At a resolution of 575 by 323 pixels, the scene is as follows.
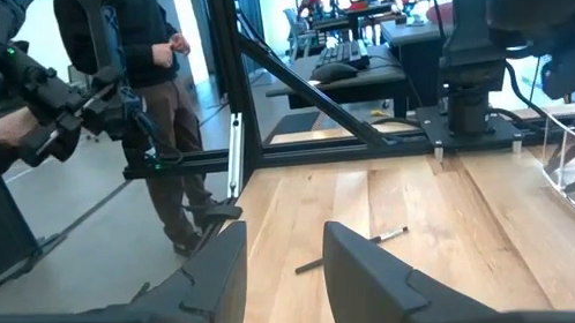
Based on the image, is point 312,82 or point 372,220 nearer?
point 372,220

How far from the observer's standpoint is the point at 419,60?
0.938 m

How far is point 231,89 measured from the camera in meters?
0.621

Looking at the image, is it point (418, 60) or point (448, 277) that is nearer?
point (448, 277)

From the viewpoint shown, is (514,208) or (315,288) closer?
(315,288)

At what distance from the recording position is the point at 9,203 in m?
1.985

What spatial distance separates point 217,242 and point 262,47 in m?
0.554

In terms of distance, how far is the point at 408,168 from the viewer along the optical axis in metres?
0.579

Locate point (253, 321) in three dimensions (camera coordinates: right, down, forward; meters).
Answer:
(-0.032, 0.147, 0.337)

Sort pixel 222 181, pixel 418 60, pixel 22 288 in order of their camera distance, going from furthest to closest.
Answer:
1. pixel 22 288
2. pixel 418 60
3. pixel 222 181

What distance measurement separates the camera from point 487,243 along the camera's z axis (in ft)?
1.294

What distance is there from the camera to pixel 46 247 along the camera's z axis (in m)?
2.182

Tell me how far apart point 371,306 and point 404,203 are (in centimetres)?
43.5

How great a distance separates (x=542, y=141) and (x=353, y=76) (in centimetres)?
46.5

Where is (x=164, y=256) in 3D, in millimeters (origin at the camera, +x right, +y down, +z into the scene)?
(-646, 500, 1891)

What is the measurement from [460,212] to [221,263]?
1.430ft

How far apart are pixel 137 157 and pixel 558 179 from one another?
669 mm

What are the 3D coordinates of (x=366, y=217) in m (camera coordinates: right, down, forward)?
(0.097, 0.070, 0.473)

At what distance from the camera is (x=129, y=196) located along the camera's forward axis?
2731mm

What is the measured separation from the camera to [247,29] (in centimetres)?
61.1

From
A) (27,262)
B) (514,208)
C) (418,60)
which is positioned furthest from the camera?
(27,262)

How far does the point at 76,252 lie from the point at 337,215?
2118 millimetres

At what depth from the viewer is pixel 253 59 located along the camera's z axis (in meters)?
0.609
